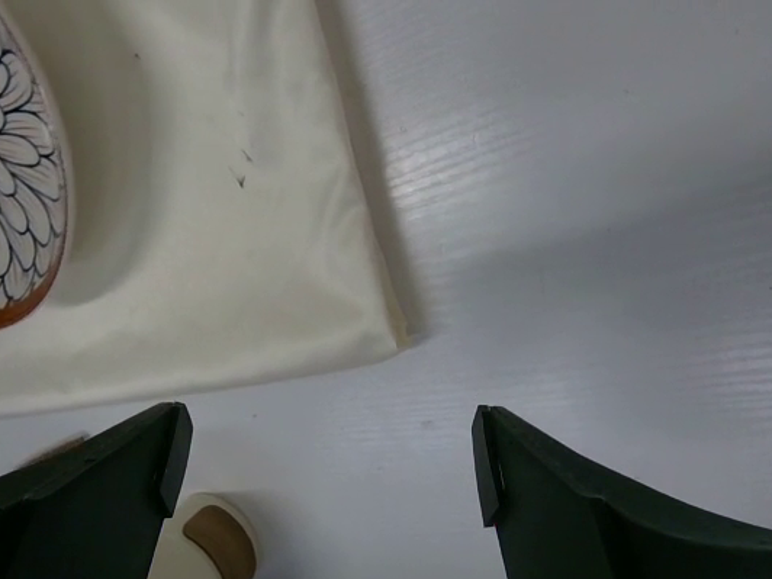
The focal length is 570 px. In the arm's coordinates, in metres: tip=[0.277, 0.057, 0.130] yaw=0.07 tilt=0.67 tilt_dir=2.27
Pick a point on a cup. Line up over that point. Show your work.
Cup: pixel (186, 573)
Going straight down, the gripper lands at: (452, 307)
Error right in the picture ≈ -0.116 m
Error up in the picture ≈ -0.144 m
Picture right, in the arm's axes = (cos(yaw), sin(yaw)) = (cos(0.07), sin(0.07)) = (0.998, 0.070)
Picture up, in the arm's axes = (-sin(yaw), cos(yaw)) = (-0.070, 0.998)
Move = error right * picture right + error up * picture up = -0.116 * (0.998, 0.070) + (-0.144) * (-0.070, 0.998) = (-0.106, -0.152) m
Goal = tip + move = (0.277, 0.057) + (-0.106, -0.152) = (0.171, -0.095) m
Distance to move = sqrt((-0.106)^2 + (-0.152)^2) = 0.185 m
Lined up before the move (within 0.02 m)? 0.185 >= 0.02, so no
